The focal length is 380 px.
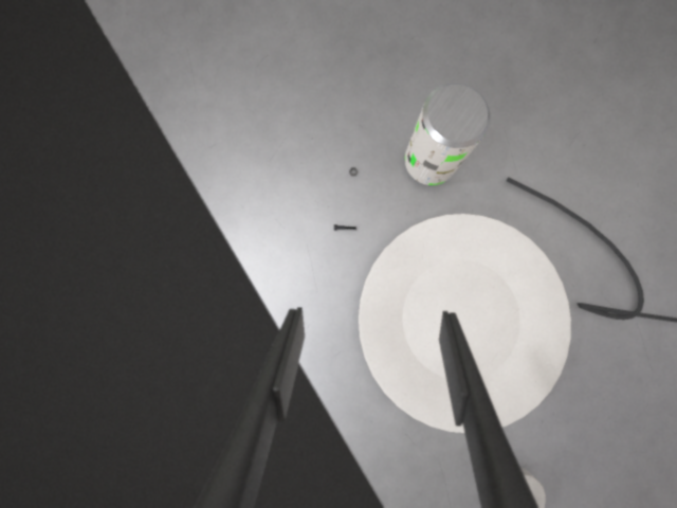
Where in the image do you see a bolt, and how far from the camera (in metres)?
(343, 228), 0.454 metres

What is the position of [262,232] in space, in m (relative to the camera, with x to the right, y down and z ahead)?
(-0.090, -0.026, 0.462)

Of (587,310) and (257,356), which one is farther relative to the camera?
(257,356)

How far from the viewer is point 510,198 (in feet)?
1.507

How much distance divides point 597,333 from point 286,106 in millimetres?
478

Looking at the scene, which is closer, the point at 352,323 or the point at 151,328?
the point at 352,323

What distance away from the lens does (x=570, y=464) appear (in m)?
0.416

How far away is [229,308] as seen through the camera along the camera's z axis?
1.363 metres

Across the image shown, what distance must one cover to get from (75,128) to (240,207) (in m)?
1.366

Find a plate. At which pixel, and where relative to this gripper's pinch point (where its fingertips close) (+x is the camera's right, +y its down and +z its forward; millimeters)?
[489, 307], offset (168, 37, 292)

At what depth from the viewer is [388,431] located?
1.402 ft

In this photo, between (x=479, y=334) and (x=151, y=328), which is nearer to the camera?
(x=479, y=334)

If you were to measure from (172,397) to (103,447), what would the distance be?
0.867ft

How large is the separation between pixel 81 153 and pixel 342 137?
136.7 cm

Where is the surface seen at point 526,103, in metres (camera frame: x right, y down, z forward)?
(0.247, -0.198, 0.476)

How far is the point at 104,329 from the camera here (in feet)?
4.480

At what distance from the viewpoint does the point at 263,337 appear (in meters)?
1.346

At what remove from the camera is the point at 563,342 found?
1.360 ft

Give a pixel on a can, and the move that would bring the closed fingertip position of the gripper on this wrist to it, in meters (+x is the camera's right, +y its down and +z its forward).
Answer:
(446, 132), offset (0.089, -0.141, 0.199)

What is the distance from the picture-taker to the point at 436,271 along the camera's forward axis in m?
0.446
